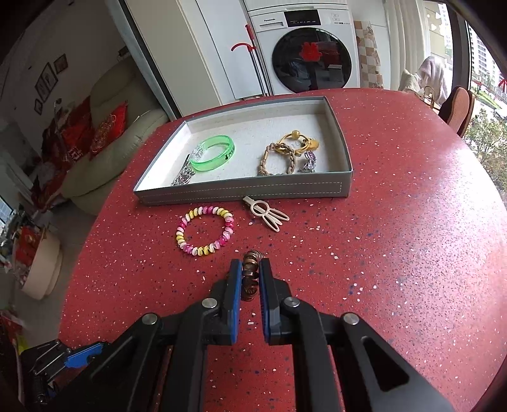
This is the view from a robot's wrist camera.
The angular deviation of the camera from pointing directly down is 42°.
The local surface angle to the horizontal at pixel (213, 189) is 89°.
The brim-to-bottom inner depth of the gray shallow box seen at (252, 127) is 3.1 centimetres.
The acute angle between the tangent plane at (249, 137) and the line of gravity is 89°.
